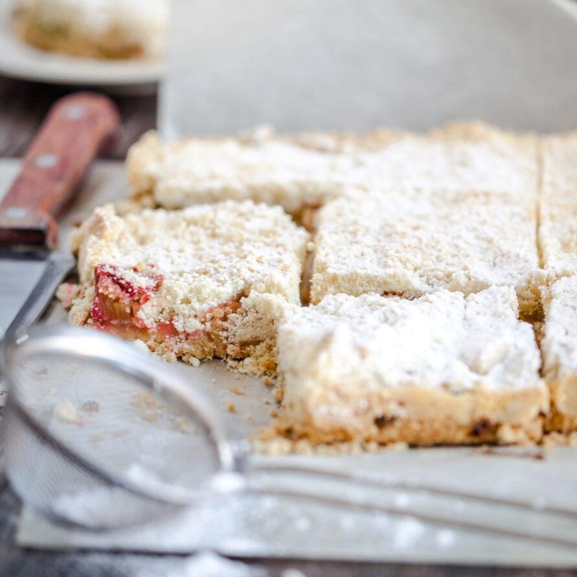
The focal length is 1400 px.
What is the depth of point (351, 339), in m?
0.36
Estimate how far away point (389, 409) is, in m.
0.35
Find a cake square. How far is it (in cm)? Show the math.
Location: (411, 371)
Endpoints: (279, 368), (538, 371)
Span in the image = √((538 − 279)² + (371 − 368)²) = 259 px
True span ≈ 6.5 cm
Depth = focal length × true span / span in the image = 1400 × 6.5 / 259 = 35.1 cm
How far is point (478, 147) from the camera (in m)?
0.48
